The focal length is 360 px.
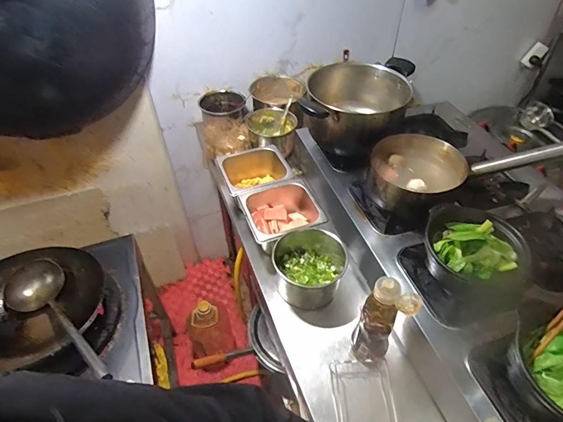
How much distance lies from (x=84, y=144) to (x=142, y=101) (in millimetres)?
222

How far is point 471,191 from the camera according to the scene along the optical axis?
34.42 inches

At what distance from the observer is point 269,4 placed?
3.741 feet

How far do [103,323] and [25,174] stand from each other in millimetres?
564

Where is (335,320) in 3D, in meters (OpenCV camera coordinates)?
(0.126, 0.255, 0.847)

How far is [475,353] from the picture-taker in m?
0.599

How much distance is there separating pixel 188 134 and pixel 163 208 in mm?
310

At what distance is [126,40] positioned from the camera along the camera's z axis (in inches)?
37.18

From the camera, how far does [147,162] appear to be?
1.276 m

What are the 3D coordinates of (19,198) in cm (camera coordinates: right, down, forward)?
(-81.9, -3.9, 113.8)

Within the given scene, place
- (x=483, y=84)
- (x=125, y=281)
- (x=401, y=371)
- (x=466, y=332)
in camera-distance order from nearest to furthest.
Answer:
(x=466, y=332) < (x=401, y=371) < (x=125, y=281) < (x=483, y=84)

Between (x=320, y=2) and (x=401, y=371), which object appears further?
(x=320, y=2)

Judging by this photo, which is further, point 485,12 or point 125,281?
point 485,12

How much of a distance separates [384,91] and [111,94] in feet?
2.471

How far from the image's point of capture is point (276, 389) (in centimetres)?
137.4

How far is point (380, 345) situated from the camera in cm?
67.2

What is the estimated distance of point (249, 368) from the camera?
1385mm

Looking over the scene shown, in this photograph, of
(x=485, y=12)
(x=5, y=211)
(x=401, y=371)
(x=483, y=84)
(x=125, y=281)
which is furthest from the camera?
(x=483, y=84)

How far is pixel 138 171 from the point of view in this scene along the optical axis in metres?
1.278

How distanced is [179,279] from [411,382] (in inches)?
45.18

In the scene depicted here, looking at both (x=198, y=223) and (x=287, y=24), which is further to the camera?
(x=198, y=223)

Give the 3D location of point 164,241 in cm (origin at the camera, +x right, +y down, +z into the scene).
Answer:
(-47.0, 12.4, 146.5)

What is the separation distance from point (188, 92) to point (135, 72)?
191mm
